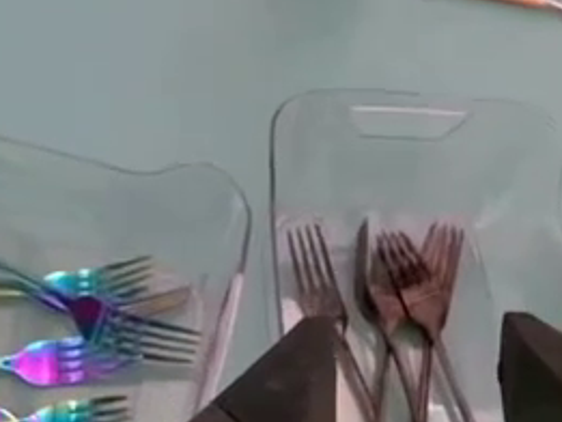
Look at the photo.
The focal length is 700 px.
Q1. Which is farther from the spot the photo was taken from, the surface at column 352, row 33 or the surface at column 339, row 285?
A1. The surface at column 352, row 33

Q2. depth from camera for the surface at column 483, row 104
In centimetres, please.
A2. 41.6 centimetres

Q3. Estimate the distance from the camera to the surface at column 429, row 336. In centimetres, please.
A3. 42.2 centimetres

